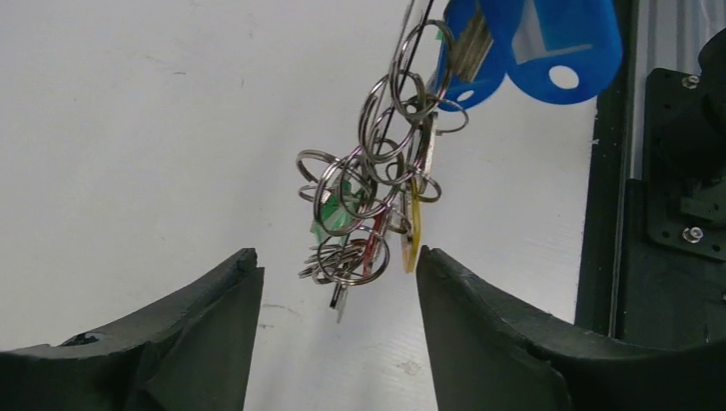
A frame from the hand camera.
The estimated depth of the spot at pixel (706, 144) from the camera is 0.362 m.
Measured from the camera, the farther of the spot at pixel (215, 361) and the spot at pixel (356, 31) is the spot at pixel (356, 31).
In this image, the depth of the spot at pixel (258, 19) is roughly 0.467 m.
